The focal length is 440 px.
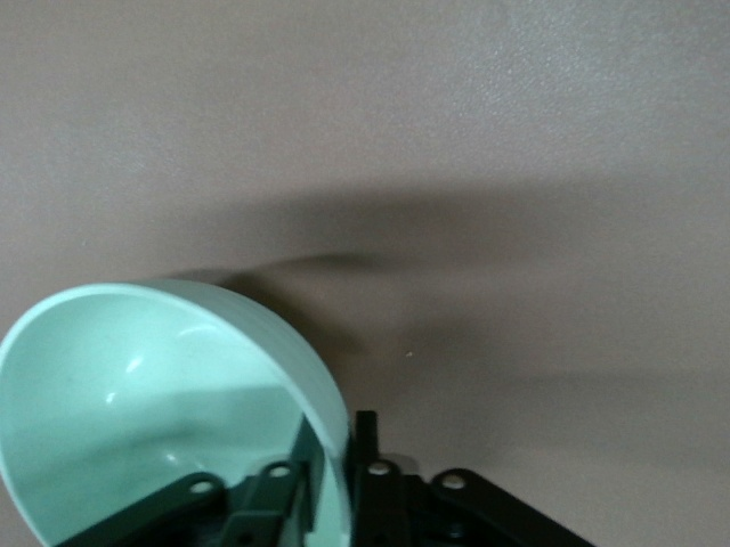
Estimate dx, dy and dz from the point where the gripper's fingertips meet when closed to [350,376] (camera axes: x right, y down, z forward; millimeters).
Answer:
(4, -21, 7)

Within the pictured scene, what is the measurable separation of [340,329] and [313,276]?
0.023 meters

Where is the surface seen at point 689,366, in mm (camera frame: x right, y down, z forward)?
(102, 29, 138)

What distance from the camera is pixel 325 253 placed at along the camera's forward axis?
0.521 ft

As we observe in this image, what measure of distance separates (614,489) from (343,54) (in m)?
0.175

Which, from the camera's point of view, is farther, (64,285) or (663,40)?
(64,285)

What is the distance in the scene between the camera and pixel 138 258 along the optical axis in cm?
18.0

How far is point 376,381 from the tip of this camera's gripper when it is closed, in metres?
0.024

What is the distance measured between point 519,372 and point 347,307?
2.55 inches

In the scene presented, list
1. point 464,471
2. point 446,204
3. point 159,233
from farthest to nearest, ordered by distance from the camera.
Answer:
point 159,233 > point 446,204 > point 464,471

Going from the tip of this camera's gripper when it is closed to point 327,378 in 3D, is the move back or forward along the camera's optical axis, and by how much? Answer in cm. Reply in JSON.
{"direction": "back", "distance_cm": 2.3}

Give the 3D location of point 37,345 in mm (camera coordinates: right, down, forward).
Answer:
(-109, 23, 143)

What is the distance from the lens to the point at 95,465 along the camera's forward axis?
175 millimetres

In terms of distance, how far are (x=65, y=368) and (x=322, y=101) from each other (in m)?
0.133

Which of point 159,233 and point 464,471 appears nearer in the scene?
point 464,471

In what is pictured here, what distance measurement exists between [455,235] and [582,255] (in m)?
0.040

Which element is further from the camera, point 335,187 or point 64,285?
point 64,285

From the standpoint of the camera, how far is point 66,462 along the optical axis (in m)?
0.168

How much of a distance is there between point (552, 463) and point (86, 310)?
0.172 meters

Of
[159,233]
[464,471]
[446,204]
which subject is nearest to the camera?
[464,471]

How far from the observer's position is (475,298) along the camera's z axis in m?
0.150

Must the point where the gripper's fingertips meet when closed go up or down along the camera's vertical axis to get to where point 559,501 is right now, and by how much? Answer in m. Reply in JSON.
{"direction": "down", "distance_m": 0.024}

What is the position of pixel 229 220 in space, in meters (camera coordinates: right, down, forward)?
(-0.052, -0.020, 0.165)

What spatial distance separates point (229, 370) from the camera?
18.3 cm

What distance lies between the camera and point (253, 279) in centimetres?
17.0

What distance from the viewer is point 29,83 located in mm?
170

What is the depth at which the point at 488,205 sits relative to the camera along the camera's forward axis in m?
0.141
